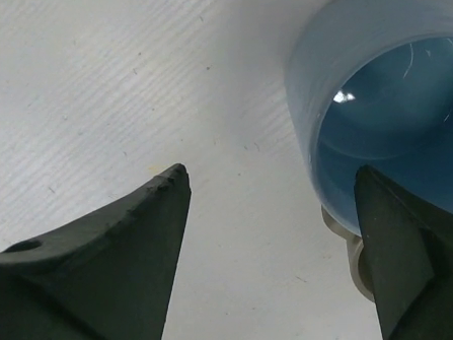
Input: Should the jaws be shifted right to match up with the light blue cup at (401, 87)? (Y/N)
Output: Y
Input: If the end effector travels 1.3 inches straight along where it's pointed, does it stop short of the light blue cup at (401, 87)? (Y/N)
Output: Y
